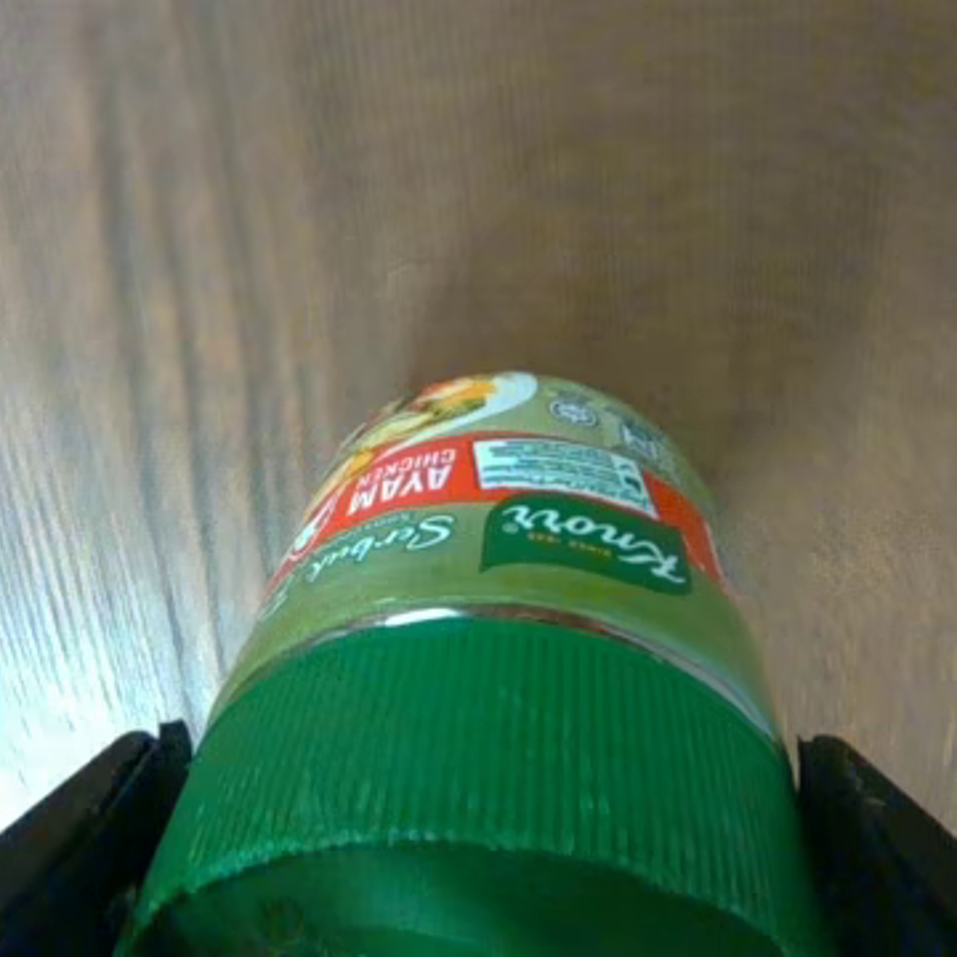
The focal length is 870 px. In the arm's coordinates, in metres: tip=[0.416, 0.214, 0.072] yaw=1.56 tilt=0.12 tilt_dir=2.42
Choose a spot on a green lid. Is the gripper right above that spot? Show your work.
Green lid: pixel (482, 788)
Where the gripper would land: (436, 519)
Error right in the image ≈ 0.000 m
Error up in the image ≈ 0.022 m, after correcting for the viewing angle (in raw pixels, the point is below the landing spot)
Image right, in the arm's axes = (cos(yaw), sin(yaw)) = (cos(1.56), sin(1.56)) = (0.011, 1.000)
Image up, in the arm's axes = (-sin(yaw), cos(yaw)) = (-1.000, 0.011)
Move = error right × image right + error up × image up = 0.000 × (0.011, 1.000) + 0.022 × (-1.000, 0.011) = (-0.022, 0.000) m
Goal = tip + move = (0.416, 0.214) + (-0.022, 0.000) = (0.394, 0.214) m
Length of the move = √((-0.022)² + 0.000²) = 0.022 m
Lined up (within 0.02 m)? 0.022 ≥ 0.02, so no
